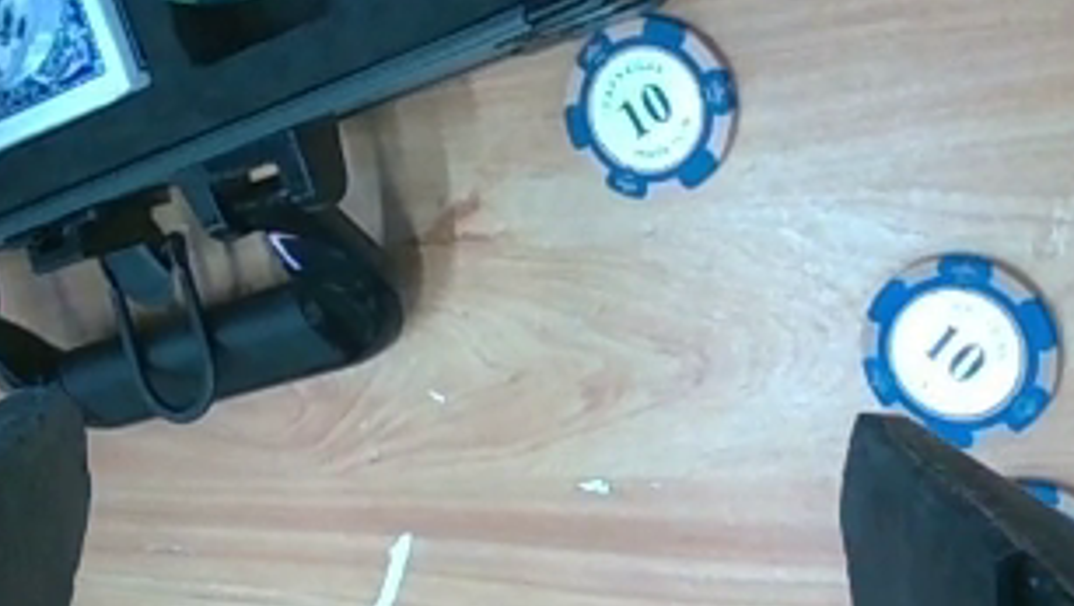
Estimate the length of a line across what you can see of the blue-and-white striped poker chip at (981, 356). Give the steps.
Physical size ≈ 4.0 cm
Edges: (873, 302), (1054, 393)
Size in pixels = √((1054 − 873)² + (393 − 302)²) = 203 px
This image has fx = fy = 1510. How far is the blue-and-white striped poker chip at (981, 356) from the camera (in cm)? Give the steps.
Distance = focal length × physical size / size in pixels = 1510 × 4.0 / 203 = 29.8 cm
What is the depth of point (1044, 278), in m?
0.30
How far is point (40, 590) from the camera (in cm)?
13.5
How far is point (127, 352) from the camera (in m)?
0.39
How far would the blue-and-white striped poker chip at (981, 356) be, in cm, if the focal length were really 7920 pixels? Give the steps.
Distance = focal length × physical size / size in pixels = 7920 × 4.0 / 203 = 156.1 cm
